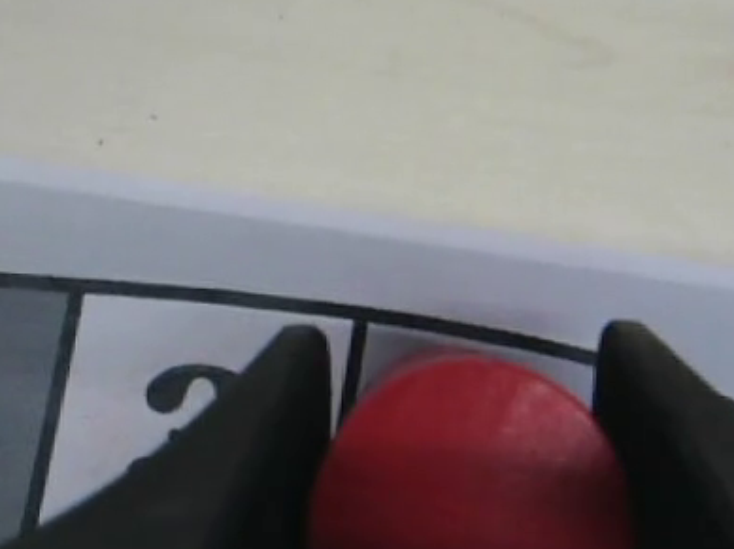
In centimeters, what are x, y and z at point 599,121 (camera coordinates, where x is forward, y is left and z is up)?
(15.3, -3.9, 2.6)

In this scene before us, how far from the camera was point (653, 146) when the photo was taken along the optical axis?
15.3 centimetres

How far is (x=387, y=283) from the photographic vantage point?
0.153 metres

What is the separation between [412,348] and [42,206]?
0.064 metres

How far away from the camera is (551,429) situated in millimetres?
99

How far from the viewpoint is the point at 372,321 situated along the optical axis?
0.500 feet

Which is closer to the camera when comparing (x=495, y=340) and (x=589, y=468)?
(x=589, y=468)

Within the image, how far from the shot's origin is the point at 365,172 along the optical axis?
154 mm

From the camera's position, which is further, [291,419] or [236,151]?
[236,151]

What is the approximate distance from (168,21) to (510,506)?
0.101 meters

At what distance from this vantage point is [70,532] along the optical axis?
0.242ft

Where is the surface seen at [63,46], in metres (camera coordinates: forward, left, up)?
(0.157, 0.051, 0.038)

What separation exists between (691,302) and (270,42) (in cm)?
8.2

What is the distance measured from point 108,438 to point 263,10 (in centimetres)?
7.4

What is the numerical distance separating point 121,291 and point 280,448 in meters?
0.069

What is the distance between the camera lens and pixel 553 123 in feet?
0.503

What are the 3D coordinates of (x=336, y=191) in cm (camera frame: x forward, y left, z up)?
(15.4, 0.5, 1.4)

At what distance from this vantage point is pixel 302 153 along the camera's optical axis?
155 mm

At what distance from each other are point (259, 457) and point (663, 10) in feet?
0.358

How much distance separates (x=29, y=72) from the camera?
0.515 ft

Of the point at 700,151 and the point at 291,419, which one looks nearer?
the point at 291,419
